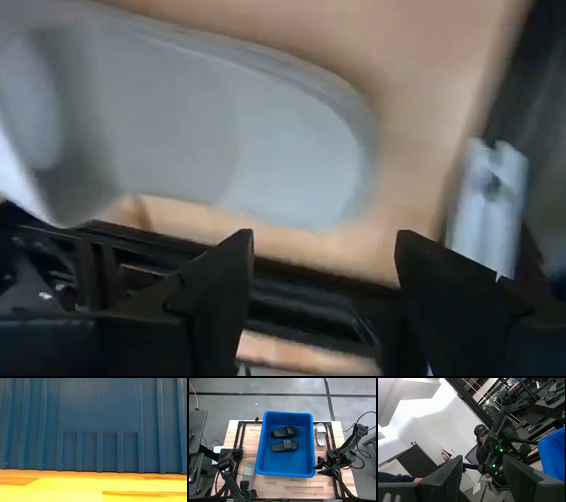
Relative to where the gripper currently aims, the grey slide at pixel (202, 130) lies 5.7 cm to the left and 2.5 cm up.
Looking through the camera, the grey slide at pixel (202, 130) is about 16.5 cm away.
